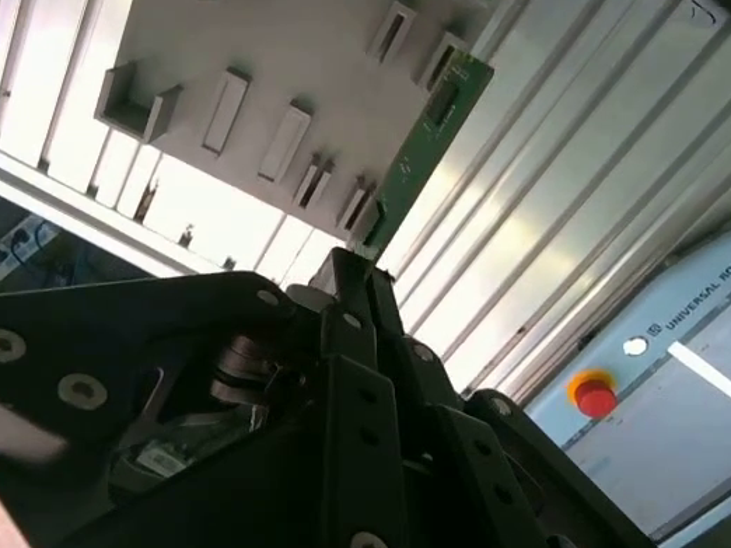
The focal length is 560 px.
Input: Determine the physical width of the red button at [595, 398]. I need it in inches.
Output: About 1.1in across.
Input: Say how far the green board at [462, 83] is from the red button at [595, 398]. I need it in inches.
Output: Roughly 13.6in.
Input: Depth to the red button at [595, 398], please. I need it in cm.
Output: That's 42.7cm.
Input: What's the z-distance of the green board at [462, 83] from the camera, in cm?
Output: 15.9cm from the camera.
